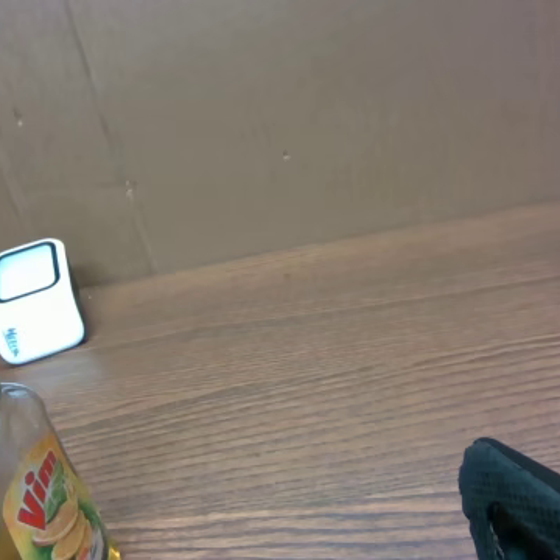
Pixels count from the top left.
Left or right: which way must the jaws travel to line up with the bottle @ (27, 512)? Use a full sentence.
To grasp the bottle @ (27, 512), the jaws have to slide left.

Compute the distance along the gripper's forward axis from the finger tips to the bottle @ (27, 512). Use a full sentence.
Counting only the direction the gripper points, the bottle @ (27, 512) is ahead of the jaw tips by 3 inches.

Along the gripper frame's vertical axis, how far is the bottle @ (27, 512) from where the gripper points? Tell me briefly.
Move 5 inches down.

